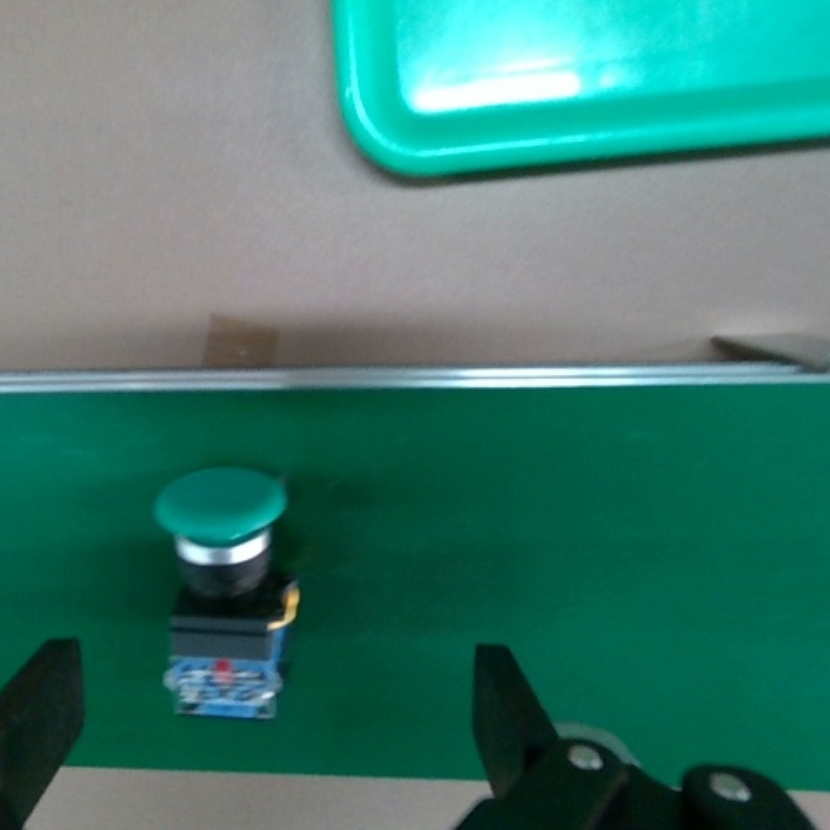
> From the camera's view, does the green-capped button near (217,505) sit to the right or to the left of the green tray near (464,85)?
Left.
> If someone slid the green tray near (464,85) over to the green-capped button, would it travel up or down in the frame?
Down.
